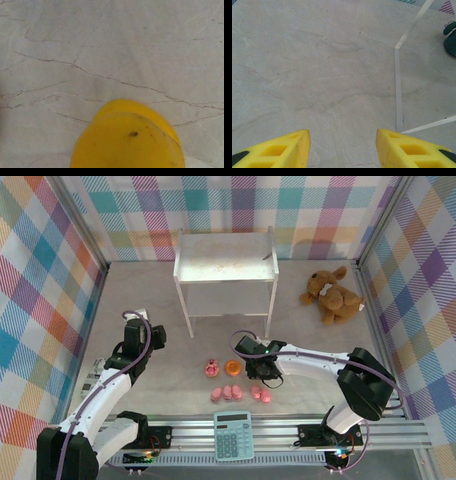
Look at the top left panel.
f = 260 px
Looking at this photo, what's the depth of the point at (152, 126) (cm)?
7.8
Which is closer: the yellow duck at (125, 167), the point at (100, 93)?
yellow duck at (125, 167)
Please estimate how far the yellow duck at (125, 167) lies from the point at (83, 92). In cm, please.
5.3
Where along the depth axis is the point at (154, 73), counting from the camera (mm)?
113
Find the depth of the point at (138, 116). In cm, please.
7.9
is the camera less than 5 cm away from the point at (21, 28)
No
